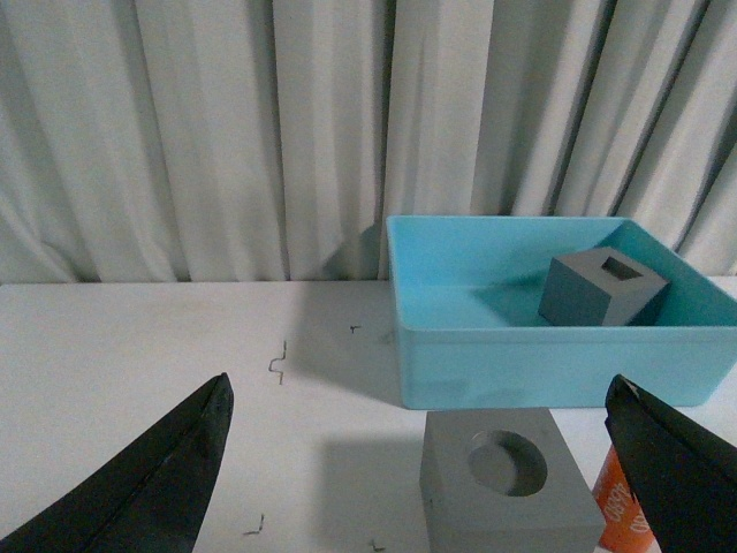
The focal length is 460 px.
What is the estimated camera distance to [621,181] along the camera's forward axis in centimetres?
57.3

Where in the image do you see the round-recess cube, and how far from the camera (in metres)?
[501,477], 0.300 metres

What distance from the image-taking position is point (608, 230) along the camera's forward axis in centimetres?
58.4

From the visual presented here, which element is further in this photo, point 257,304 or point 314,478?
point 257,304

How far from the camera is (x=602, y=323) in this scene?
1.565ft

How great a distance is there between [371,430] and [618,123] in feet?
1.438

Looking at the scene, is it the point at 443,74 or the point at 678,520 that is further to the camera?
the point at 443,74

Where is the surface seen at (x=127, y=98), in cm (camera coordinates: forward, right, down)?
(49.8, -26.3, -20.2)

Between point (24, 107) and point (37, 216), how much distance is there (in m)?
0.135

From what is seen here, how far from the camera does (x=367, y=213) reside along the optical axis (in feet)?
1.904

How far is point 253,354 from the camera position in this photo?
0.506 metres

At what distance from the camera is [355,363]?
49.4 centimetres

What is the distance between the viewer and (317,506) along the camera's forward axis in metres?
0.354

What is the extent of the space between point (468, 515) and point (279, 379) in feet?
0.853

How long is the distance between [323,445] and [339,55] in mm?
386

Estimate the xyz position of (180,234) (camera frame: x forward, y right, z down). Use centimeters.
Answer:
(58.7, -24.1, -6.2)

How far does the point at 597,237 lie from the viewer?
1.932 feet

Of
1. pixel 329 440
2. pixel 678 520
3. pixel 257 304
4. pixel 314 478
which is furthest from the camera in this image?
pixel 257 304
